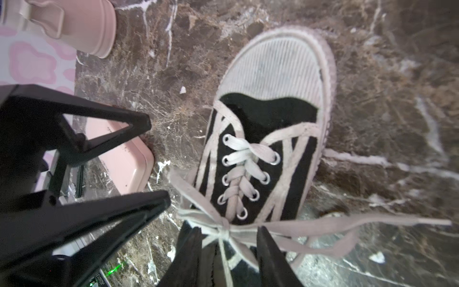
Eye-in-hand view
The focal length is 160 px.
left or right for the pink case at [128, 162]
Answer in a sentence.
Relative to the end effector, the pink case at [128, 162] falls on the left.
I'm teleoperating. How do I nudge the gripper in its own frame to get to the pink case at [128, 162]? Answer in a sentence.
In the gripper frame, the offset from the fingertips to the pink case at [128, 162] is 138 mm to the left, 33 mm down and 128 mm forward.
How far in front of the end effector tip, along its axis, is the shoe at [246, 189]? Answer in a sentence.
The shoe at [246, 189] lies ahead of the gripper tips, along the gripper axis, by 27 mm.
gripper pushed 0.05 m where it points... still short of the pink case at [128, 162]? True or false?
True.
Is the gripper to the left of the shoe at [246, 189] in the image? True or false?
True.
